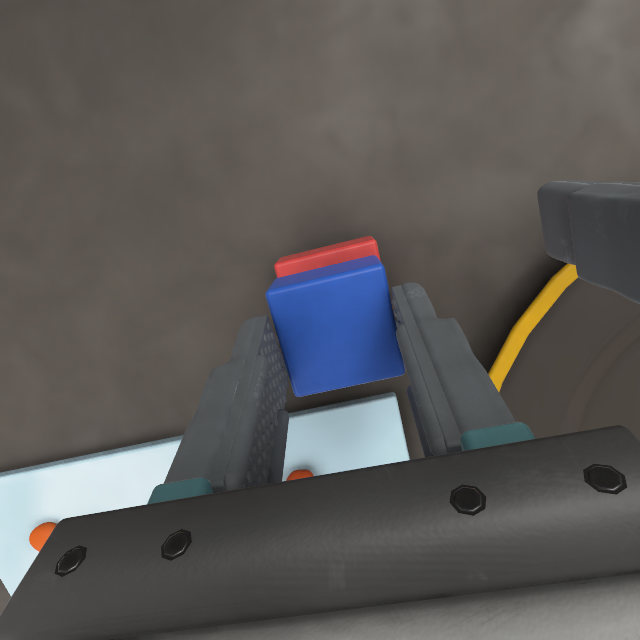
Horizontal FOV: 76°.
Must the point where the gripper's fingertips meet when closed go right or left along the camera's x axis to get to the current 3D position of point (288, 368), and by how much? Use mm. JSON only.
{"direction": "left", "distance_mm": 18}

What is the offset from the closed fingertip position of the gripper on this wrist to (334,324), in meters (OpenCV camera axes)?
(-0.001, -0.003, -0.003)

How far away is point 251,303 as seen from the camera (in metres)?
0.236

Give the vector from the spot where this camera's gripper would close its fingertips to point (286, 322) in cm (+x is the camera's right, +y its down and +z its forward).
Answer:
(-1.9, -0.4, -0.3)

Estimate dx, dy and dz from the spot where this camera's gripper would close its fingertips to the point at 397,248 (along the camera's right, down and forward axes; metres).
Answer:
(0.036, -0.044, 0.071)

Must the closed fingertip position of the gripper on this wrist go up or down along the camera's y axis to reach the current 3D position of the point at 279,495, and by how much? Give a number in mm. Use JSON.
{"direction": "down", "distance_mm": 23}

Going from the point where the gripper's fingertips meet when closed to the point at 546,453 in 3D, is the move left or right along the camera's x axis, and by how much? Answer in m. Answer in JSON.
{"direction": "right", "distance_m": 0.027}

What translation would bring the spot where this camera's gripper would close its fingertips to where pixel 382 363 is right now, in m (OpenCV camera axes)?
(0.017, 0.011, 0.001)

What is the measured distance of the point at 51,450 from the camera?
0.269 meters

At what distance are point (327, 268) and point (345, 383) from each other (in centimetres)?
4.5

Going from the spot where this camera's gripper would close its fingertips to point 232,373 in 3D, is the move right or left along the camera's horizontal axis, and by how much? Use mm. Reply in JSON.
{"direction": "left", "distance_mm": 31}

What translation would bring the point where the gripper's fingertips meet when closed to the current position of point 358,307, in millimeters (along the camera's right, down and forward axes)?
(8, -9, -5)

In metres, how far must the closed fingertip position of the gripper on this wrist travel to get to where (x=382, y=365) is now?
0.021

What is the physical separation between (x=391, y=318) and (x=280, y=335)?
0.135 feet

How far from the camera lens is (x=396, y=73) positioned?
0.658 feet

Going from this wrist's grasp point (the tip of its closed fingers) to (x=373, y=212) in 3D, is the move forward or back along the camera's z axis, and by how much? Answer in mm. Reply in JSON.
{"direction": "forward", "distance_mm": 66}

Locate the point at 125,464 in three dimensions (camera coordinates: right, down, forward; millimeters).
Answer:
(-123, 92, 261)

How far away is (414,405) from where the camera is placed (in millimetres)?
123

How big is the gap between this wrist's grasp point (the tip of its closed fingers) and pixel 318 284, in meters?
0.020

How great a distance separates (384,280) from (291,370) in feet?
0.159
